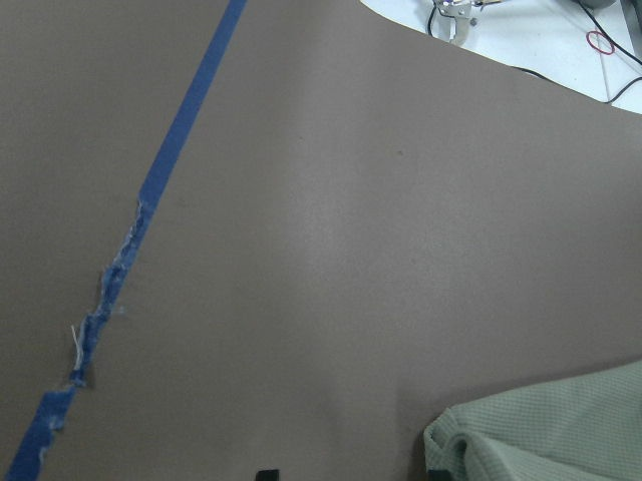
In camera coordinates, the spot at <337, 90> has a depth of 286 millimetres.
The picture puts the spot at <556, 445> at a depth of 221 millimetres.
The real-world distance between the spot at <337, 90> and the spot at <310, 207> is approximately 88 millimetres.
As the crow flies, the spot at <329, 293> to the spot at <511, 365> is 99 millimetres.
